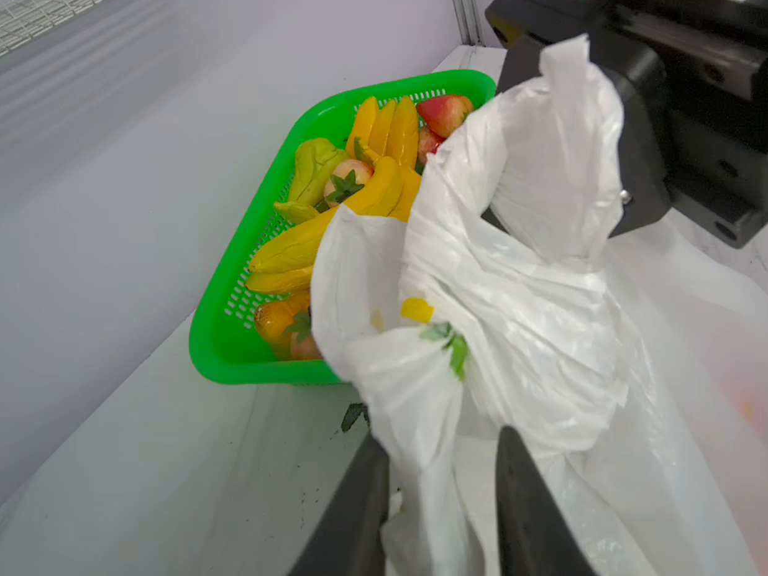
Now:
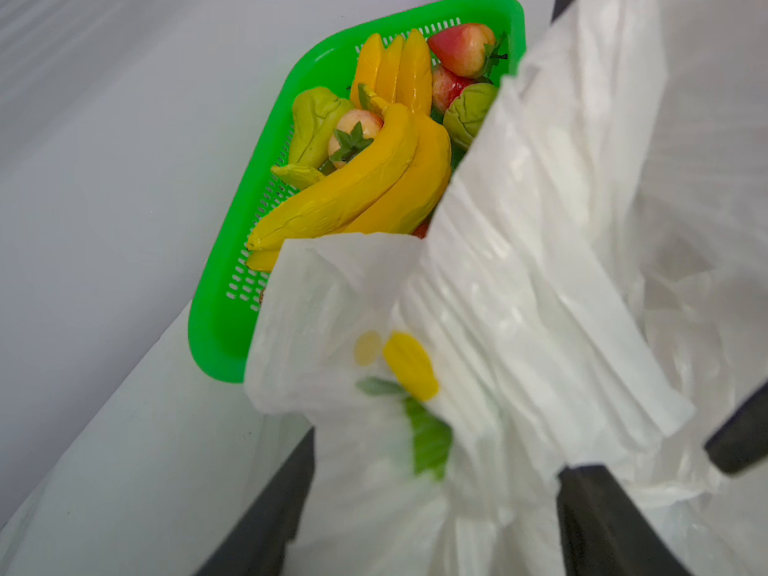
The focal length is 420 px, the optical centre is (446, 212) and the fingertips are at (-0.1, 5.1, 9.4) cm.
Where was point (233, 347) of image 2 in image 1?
[229, 356]
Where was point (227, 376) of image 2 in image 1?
[227, 379]
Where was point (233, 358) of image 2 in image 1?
[230, 365]
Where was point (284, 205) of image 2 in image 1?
[282, 236]
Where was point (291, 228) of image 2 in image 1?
[288, 254]
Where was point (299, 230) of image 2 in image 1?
[295, 256]
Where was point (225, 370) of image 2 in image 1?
[224, 374]
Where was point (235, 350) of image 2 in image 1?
[231, 358]
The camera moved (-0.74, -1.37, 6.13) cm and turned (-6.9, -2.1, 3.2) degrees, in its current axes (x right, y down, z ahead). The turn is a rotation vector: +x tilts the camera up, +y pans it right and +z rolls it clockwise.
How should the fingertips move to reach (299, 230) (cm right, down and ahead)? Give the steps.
In image 1: (295, 256)
Lens distortion: small, but non-square pixels can throw off triangulation
Depth ≈ 31.3 cm
Right of the camera ≈ -10.9 cm
Down from the camera ≈ 1.2 cm
Offset = (right, down, depth) − fingertips = (-10.9, 1.2, 31.3) − (-0.1, 5.1, 9.4) = (-10.8, -3.9, 21.9) cm
Between the fingers? no
